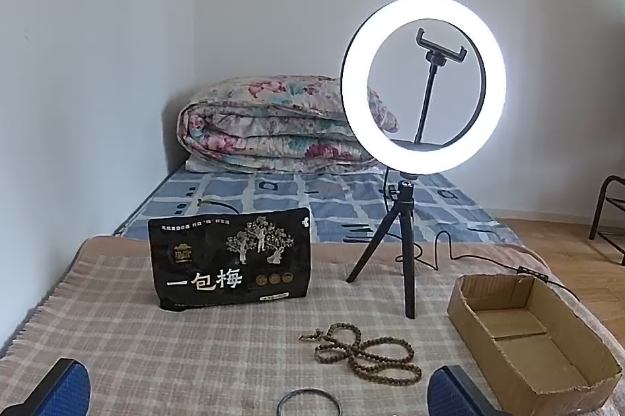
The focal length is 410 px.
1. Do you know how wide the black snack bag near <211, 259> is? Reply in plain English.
For the black snack bag near <211, 259>, the width is 0.137m.
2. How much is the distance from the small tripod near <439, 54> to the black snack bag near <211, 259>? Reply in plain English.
The Euclidean distance from the small tripod near <439, 54> to the black snack bag near <211, 259> measures 0.433m.
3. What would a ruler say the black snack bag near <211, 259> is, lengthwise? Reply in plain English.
The longest measurement of the black snack bag near <211, 259> is around 0.235m.
